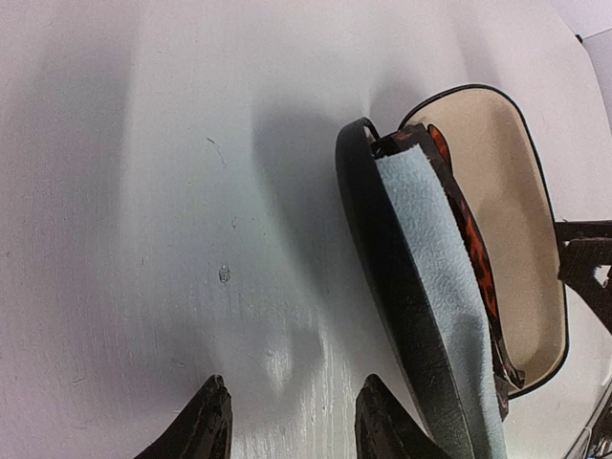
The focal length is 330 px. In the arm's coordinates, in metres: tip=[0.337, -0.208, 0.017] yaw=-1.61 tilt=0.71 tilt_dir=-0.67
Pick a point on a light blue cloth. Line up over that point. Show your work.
Light blue cloth: pixel (443, 262)
Where the gripper would land: (277, 379)
Error right in the image ~ 0.024 m
Error up in the image ~ 0.041 m
Image right, in the arm's axes = (cos(yaw), sin(yaw)) = (cos(-1.61), sin(-1.61)) = (-0.039, -0.999)
Image up, in the arm's axes = (-sin(yaw), cos(yaw)) = (0.999, -0.039)
Move = error right * image right + error up * image up = 0.024 * (-0.039, -0.999) + 0.041 * (0.999, -0.039) = (0.040, -0.026) m
New position = tip + move = (0.337, -0.208) + (0.040, -0.026) = (0.377, -0.234) m
Distance to move = sqrt(0.040**2 + (-0.026)**2) = 0.048 m
Already lined up (within 0.02 m)? 0.048 >= 0.02, so no
